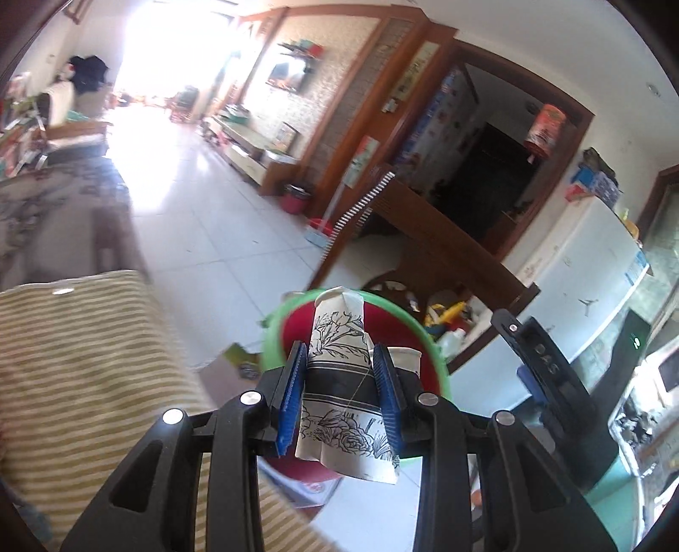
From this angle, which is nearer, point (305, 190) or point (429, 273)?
point (429, 273)

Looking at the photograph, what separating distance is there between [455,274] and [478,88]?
9.780 feet

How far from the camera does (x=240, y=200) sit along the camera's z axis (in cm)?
213.7

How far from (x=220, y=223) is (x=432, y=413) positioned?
1.98m

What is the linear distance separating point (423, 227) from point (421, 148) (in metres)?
2.21

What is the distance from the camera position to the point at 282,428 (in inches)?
2.81

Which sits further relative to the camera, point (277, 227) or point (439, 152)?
point (439, 152)

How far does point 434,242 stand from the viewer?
0.49 meters

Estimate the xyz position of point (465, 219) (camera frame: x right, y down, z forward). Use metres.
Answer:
(1.780, -0.938, 3.301)

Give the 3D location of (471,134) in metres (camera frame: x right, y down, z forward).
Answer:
(1.777, -2.034, 2.739)

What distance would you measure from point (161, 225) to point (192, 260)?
430 mm

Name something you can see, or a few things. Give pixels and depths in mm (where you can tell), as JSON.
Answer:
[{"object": "squashed paper cup", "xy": [340, 382], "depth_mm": 103}, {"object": "striped tablecloth", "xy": [85, 361]}]

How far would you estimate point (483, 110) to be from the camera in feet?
8.06

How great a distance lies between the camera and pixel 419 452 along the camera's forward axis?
6.3 centimetres

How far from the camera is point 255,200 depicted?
7.344ft

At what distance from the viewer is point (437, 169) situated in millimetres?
2835

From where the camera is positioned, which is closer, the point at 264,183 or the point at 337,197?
the point at 337,197

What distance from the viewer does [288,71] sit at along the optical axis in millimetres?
2267
